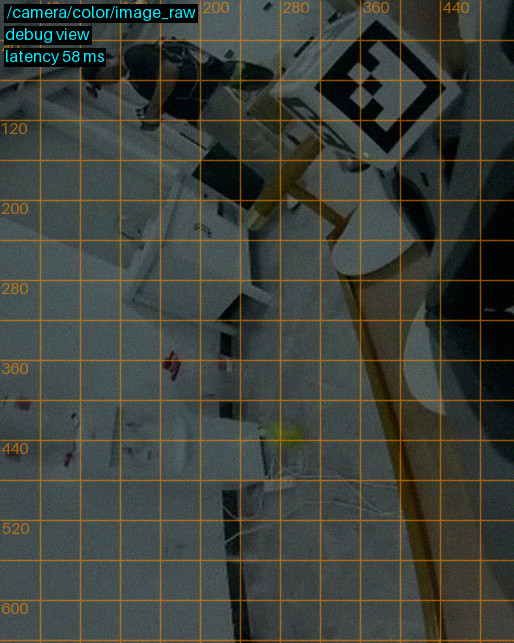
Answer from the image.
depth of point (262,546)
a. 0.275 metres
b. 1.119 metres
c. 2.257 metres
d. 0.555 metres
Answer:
b. 1.119 metres
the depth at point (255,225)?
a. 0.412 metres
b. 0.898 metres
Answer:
a. 0.412 metres
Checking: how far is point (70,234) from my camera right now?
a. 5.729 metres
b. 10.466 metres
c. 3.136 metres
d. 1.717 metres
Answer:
d. 1.717 metres
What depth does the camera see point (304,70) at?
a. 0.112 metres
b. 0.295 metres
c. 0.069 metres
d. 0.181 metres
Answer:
a. 0.112 metres
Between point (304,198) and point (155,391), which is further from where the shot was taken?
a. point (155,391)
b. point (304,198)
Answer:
a. point (155,391)
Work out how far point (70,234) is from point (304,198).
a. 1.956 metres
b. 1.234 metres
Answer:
a. 1.956 metres
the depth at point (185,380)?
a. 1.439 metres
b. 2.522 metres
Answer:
a. 1.439 metres
